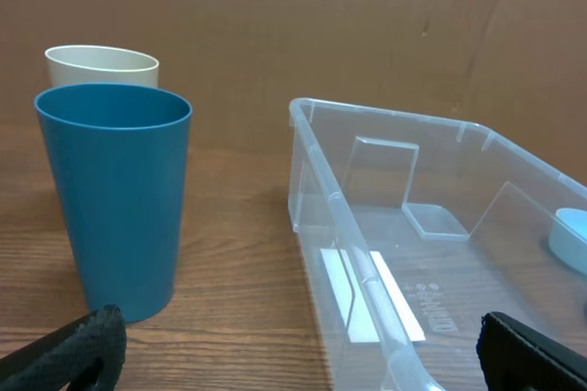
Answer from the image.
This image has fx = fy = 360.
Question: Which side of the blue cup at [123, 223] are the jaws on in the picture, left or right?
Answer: right

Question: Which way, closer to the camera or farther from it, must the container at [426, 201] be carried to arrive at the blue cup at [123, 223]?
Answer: closer

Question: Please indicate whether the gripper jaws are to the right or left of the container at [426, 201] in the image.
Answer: left

